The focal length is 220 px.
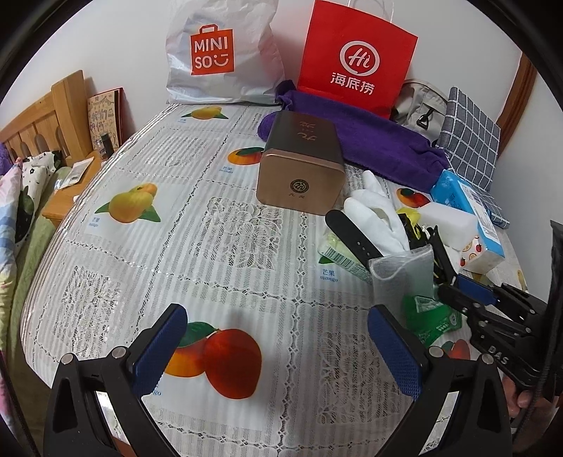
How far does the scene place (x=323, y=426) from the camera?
116 millimetres

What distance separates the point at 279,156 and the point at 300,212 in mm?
69

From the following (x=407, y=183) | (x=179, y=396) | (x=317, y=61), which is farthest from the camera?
(x=317, y=61)

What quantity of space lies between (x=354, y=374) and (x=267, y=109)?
44.7 cm

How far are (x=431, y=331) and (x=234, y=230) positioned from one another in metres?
0.21

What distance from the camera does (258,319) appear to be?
15.9 cm

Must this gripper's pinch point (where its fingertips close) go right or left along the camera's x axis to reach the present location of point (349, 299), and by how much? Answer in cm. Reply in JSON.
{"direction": "right", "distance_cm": 6.3}

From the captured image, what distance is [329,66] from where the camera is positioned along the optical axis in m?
0.33

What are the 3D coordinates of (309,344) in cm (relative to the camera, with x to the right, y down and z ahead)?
(2.4, 7.7, 15.3)

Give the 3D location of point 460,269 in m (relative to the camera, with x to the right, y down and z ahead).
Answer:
(0.256, 0.035, 0.222)

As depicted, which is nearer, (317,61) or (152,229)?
(152,229)

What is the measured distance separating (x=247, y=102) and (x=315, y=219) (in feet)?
1.07

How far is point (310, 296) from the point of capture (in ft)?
0.57

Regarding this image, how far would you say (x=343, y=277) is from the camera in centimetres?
19.0

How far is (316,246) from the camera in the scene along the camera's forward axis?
0.20 metres

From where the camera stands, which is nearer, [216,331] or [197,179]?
[216,331]

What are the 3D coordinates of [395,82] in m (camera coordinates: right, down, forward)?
(0.256, -0.354, 0.320)

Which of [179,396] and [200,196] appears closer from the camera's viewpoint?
[179,396]

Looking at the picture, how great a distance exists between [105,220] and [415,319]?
1.044ft

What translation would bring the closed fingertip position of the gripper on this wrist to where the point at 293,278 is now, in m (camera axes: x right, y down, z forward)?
(0.013, -0.006, 0.052)

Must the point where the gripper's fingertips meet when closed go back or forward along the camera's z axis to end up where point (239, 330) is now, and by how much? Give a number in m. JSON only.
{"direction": "forward", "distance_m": 0.020}

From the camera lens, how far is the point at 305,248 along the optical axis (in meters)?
0.20

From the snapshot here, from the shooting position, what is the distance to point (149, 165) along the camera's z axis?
238 mm

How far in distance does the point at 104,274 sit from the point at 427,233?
0.31 meters

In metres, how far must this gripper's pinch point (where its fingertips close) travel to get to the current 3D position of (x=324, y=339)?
0.06

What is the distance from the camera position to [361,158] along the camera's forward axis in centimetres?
28.2

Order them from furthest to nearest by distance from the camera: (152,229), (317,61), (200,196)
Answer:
(317,61) → (200,196) → (152,229)
